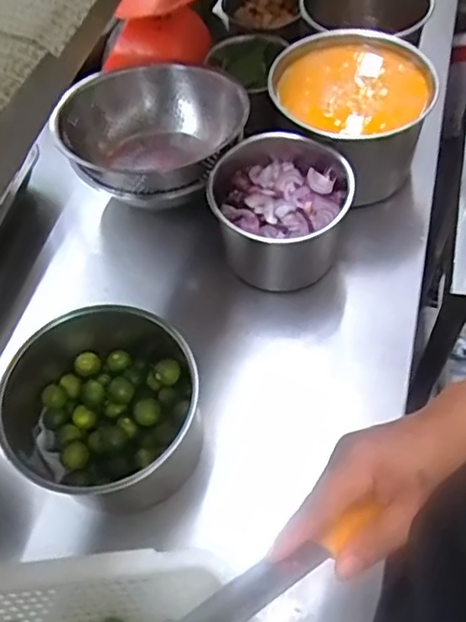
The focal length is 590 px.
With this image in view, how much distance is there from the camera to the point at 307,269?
0.701 m

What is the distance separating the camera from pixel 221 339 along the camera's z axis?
0.655 meters

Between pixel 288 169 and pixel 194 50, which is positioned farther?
pixel 194 50

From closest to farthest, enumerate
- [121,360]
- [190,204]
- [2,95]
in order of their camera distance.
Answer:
[2,95] → [121,360] → [190,204]

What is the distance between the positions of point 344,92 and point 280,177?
0.450 ft

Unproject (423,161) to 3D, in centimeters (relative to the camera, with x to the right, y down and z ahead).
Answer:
(26.1, -20.5, 81.3)

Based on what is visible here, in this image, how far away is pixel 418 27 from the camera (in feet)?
2.680

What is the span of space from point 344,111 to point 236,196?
165mm

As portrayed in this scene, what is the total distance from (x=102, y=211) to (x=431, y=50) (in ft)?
2.982

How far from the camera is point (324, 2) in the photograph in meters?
0.899

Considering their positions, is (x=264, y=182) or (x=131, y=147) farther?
(x=131, y=147)

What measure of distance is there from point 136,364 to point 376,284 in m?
0.299

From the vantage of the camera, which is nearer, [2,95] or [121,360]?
[2,95]

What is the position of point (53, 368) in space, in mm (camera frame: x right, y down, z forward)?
(-186, 60, 621)

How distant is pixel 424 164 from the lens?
80.2cm

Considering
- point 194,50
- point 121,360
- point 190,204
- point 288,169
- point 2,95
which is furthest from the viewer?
point 194,50

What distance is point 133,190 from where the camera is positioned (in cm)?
69.5

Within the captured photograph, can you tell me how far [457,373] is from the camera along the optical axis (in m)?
1.236

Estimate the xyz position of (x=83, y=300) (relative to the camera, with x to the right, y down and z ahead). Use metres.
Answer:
(-0.178, -0.012, 0.714)

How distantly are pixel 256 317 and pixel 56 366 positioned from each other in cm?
22.2

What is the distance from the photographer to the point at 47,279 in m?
0.739

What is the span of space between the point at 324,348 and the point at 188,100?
38.0cm

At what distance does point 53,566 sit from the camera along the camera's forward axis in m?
0.451
